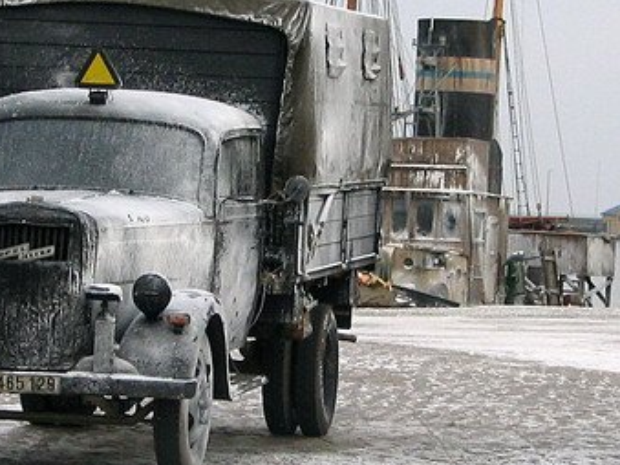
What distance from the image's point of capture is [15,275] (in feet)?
48.7

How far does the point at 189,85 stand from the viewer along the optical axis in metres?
17.5

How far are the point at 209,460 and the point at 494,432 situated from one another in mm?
3239

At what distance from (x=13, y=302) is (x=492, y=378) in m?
10.8

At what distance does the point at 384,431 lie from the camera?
1890 cm

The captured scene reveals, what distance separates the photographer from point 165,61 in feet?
57.7

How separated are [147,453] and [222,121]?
2127 millimetres

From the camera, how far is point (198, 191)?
16204mm

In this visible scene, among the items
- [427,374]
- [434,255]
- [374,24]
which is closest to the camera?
[374,24]

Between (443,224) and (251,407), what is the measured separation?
58.6m

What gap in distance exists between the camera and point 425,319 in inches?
1610

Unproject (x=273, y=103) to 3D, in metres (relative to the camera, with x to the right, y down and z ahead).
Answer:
(-0.24, -0.84, 17.57)

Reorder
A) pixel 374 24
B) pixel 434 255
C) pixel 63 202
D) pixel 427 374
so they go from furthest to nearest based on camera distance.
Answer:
pixel 434 255, pixel 427 374, pixel 374 24, pixel 63 202

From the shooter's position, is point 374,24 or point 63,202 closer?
point 63,202

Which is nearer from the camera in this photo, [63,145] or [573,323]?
[63,145]

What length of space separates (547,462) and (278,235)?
2.35 metres

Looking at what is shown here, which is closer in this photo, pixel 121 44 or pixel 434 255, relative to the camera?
pixel 121 44

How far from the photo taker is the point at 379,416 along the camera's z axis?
20228 mm

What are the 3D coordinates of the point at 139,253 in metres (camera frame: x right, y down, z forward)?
(-0.97, 0.12, 15.32)

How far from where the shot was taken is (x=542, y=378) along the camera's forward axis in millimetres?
25305

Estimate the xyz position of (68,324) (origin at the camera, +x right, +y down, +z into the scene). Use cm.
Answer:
(-132, 51, 1478)

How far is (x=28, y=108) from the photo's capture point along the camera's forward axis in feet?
53.9

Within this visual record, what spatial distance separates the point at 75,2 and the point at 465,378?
27.1 ft
